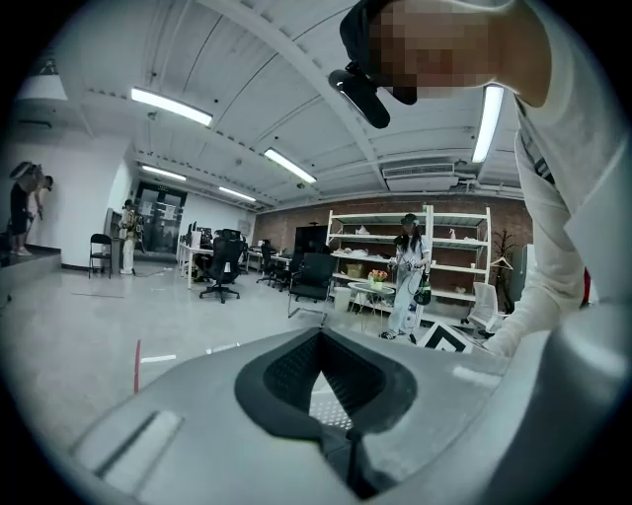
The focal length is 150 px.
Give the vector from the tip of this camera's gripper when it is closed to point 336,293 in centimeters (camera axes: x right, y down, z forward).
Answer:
(33.2, 71.9, 260.4)

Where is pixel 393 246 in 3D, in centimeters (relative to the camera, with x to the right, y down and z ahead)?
(160.8, -13.2, 297.3)

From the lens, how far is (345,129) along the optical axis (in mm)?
1897

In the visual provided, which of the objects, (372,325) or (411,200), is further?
(411,200)

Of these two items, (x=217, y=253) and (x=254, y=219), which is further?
(x=254, y=219)

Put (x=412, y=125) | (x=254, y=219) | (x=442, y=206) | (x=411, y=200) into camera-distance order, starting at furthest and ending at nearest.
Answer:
1. (x=254, y=219)
2. (x=411, y=200)
3. (x=442, y=206)
4. (x=412, y=125)

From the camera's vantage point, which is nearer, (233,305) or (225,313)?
(225,313)

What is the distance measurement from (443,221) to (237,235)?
11.642 feet

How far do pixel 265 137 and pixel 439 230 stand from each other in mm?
3709

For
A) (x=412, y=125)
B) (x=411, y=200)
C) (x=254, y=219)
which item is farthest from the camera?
(x=254, y=219)

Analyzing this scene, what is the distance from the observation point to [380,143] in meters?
2.04

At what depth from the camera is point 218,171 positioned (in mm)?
3398

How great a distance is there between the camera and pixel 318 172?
3272mm

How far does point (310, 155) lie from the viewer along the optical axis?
266.5 cm

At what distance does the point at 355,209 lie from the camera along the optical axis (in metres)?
3.65

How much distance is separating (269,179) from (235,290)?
3.07 metres

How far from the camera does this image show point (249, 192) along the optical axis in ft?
15.12

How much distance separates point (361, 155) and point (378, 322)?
2980 millimetres

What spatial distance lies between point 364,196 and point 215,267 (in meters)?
3.49

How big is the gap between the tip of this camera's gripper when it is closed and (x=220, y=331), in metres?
1.77

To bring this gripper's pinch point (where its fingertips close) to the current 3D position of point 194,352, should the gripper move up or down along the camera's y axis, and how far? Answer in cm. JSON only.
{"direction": "down", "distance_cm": 78.3}

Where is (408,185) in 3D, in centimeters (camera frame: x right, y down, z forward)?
(181.8, -134.2, 259.0)

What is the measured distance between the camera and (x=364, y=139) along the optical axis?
1.95 m

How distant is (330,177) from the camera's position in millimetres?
3386

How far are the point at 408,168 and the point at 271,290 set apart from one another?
12.317 ft

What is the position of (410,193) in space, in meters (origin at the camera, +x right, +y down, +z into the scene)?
(1.974, -1.257, 2.774)

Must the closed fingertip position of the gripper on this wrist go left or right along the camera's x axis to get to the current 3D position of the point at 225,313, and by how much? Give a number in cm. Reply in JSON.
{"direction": "left", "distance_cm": 125.1}
